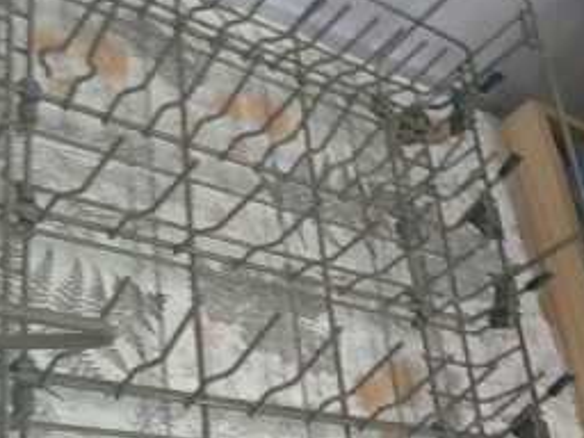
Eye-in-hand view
> Estimate the camera's range to pixel [261, 274]. (in m) Reply in plain English.
Estimated at 0.645 m.
> Which one is closer to the lens, pixel [388, 37] or pixel [19, 23], in this image? Reply in plain English.
That's pixel [19, 23].
> How far from pixel [19, 23] is pixel [142, 295]? (in m) Reply in plain English.
Just about 0.209 m.
> Is pixel [140, 110] nearer to the camera than pixel [245, 420], or the other way round? Reply in plain English.
Pretty sure it's pixel [245, 420].
> Find the real distance, not the image one, between pixel [261, 274] and pixel [388, 37]. (in m) Reply in plain English.
I'd say 0.324 m.
> What's the distance from my viewpoint to pixel [443, 425]? (in m) Reply in plain English.
Maybe 0.618 m.
> Find the distance between pixel [142, 295] and the camera. (in m) Reply in plain English.
Approximately 0.573 m.
